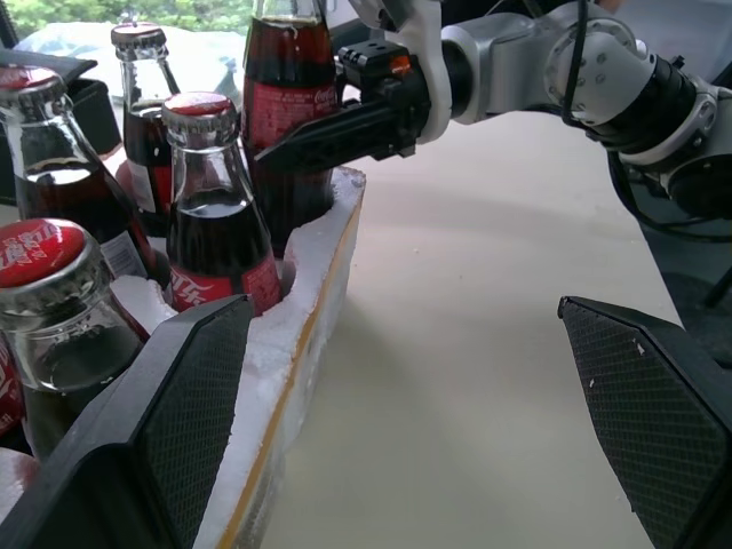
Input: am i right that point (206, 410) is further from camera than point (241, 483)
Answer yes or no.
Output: No
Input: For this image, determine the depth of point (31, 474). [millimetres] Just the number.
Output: 148
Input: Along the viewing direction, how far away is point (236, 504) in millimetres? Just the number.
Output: 143
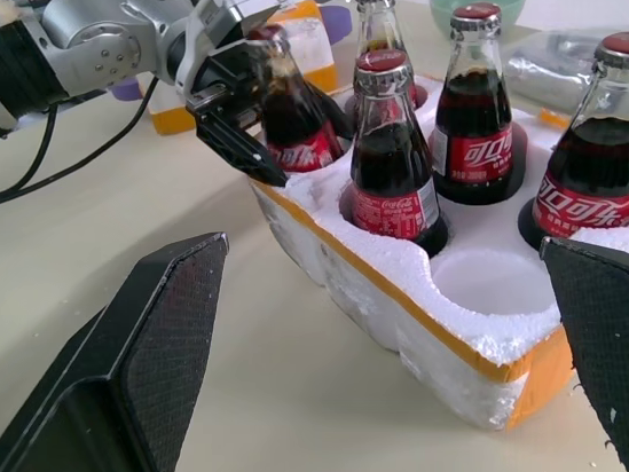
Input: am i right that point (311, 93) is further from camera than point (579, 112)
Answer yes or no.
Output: Yes
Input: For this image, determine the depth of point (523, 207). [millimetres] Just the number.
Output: 287
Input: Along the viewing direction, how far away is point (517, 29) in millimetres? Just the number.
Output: 639
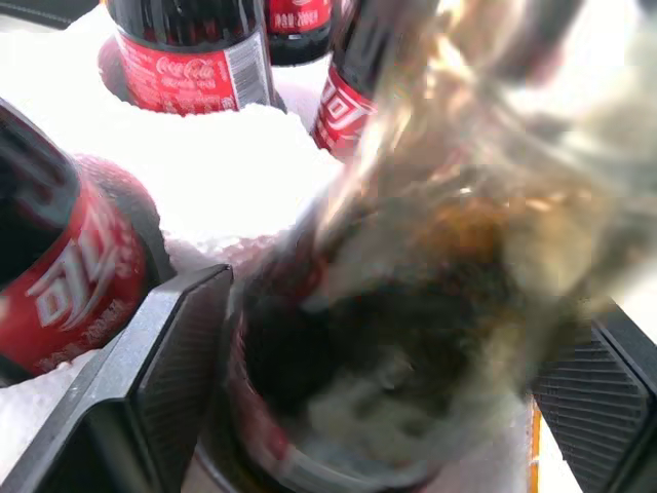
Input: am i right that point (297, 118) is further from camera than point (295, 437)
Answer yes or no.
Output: Yes
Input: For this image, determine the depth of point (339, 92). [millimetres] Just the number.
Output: 152
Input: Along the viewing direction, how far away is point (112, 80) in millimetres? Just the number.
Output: 130
